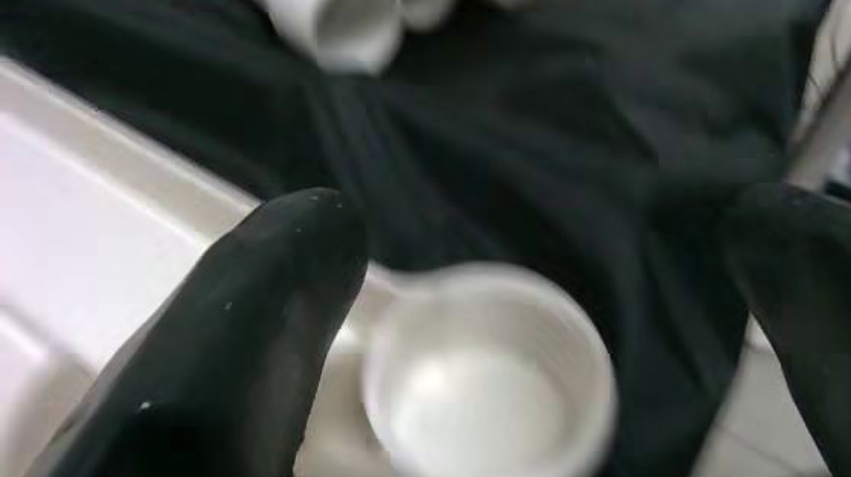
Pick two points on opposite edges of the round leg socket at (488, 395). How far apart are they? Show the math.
Actual span ≈ 5.9 cm
Endpoints: (390, 456), (595, 330)
Apparent span = √((595 − 390)² + (456 − 330)²) = 241 px
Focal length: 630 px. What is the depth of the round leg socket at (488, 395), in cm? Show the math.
Depth = focal length × actual span ÷ apparent span = 630 × 5.9 ÷ 241 = 15.4 cm
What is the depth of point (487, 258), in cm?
22.0
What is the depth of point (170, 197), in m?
0.211
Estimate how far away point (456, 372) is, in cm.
16.7
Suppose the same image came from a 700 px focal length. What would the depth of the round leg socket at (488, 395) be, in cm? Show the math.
Depth = focal length × actual span ÷ apparent span = 700 × 5.9 ÷ 241 = 17.1 cm
